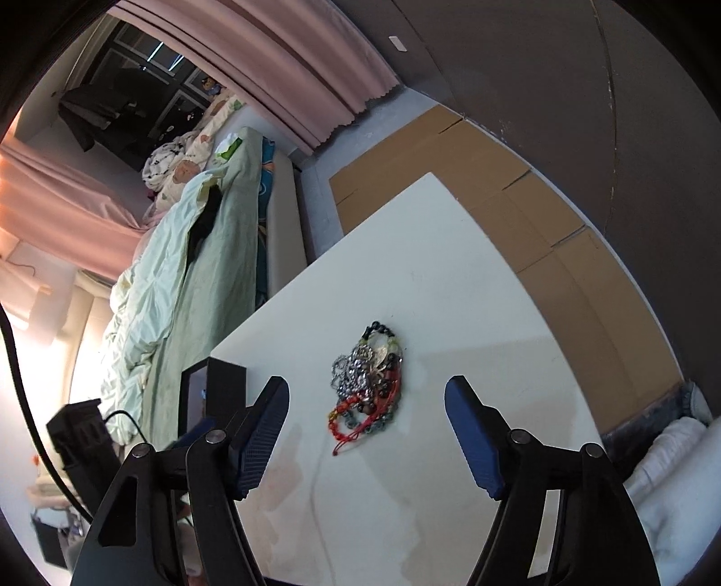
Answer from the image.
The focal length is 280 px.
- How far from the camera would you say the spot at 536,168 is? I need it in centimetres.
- I'd say 64 centimetres.
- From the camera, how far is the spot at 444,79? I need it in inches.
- It's roughly 29 inches from the lens.
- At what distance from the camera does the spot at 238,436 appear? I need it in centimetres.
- 7 centimetres or so.
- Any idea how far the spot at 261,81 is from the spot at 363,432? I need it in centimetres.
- About 157 centimetres, straight-line.
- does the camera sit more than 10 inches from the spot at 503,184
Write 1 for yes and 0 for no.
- 1
